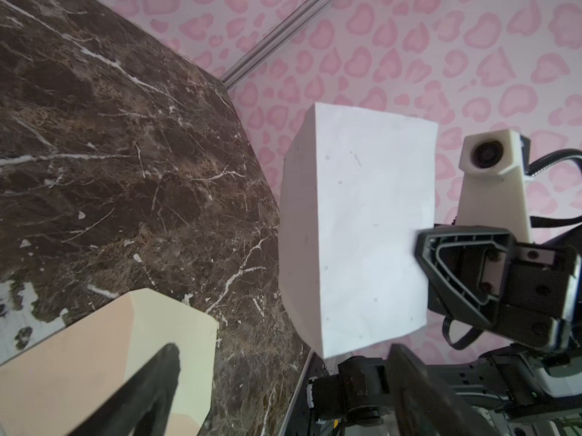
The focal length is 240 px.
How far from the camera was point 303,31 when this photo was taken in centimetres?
70.0

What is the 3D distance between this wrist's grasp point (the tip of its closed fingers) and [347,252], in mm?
65

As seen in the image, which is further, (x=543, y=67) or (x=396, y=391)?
(x=543, y=67)

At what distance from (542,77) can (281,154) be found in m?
0.636

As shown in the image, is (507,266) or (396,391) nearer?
(396,391)

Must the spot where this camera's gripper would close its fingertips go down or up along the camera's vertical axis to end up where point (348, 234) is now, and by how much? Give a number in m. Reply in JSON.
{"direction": "up", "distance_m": 0.042}

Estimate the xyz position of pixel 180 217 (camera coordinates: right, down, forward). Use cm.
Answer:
(-16.6, -0.1, 36.1)

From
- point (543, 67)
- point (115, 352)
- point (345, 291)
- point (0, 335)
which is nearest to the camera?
point (345, 291)

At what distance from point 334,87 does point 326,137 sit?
0.649 m

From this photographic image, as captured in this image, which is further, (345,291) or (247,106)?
(247,106)

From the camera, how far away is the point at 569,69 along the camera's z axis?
55.3cm

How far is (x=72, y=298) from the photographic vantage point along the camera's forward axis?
211 millimetres

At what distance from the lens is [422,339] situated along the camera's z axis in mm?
701

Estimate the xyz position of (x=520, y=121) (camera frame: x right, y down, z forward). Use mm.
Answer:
(535, -211, 589)

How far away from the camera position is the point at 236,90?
30.85 inches

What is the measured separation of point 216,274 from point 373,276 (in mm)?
294

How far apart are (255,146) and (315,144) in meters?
0.692

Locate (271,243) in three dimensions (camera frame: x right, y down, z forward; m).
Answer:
(-0.048, 0.057, 0.586)

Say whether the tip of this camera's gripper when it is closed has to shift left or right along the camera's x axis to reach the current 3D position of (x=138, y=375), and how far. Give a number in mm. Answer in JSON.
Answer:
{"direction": "left", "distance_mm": 43}

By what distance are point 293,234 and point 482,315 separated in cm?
13.4

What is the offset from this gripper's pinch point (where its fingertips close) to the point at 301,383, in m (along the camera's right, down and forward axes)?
(0.022, 0.241, 0.367)

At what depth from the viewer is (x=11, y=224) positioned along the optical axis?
0.634ft

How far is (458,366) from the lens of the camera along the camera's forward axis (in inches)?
16.70

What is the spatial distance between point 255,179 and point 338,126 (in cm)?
53.3

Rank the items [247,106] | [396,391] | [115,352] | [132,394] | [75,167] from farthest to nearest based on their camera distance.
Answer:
[247,106] → [75,167] → [115,352] → [396,391] → [132,394]

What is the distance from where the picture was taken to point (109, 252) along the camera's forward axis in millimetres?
253

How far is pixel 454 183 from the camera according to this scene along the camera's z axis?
2.109ft
